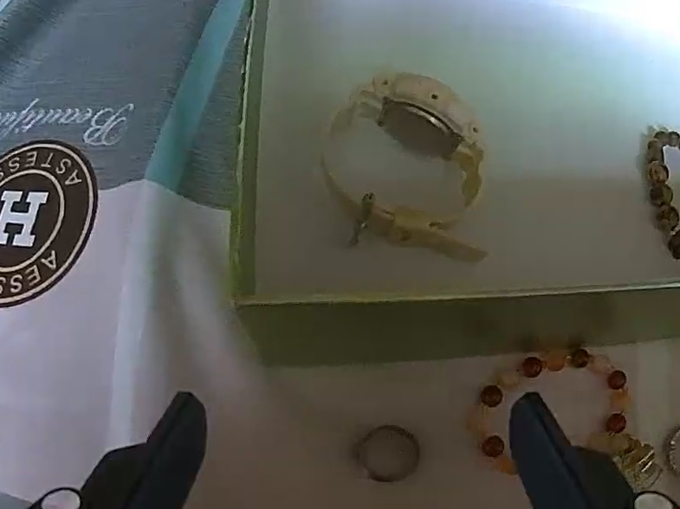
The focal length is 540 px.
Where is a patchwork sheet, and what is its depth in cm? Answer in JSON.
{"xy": [87, 26], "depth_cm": 24.5}
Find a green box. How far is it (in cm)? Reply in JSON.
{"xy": [314, 326], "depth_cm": 13.7}
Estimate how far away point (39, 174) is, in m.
0.209
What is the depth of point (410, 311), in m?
0.128
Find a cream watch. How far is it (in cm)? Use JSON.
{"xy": [420, 112], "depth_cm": 18.7}
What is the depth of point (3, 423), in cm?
16.6
